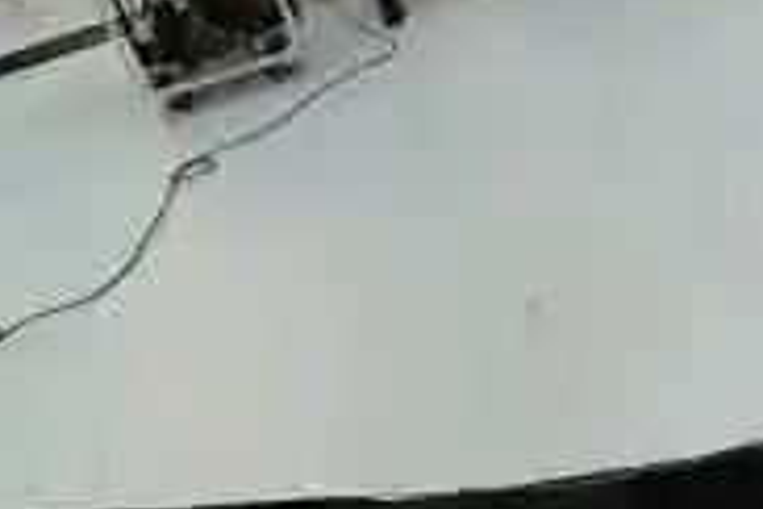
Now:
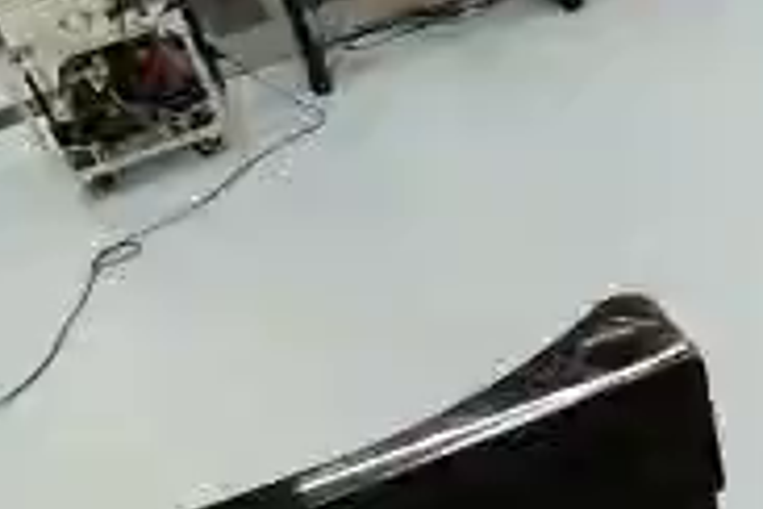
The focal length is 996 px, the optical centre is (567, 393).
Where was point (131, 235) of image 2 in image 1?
[207, 153]
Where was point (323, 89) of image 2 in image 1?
[395, 20]
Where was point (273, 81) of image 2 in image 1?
[346, 9]
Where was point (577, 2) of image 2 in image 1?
out of view
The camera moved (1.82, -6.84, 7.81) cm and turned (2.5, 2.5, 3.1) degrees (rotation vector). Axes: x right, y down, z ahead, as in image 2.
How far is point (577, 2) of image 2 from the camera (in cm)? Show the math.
In image 1: out of view, so can't triangulate
Depth ~ 333.6 cm
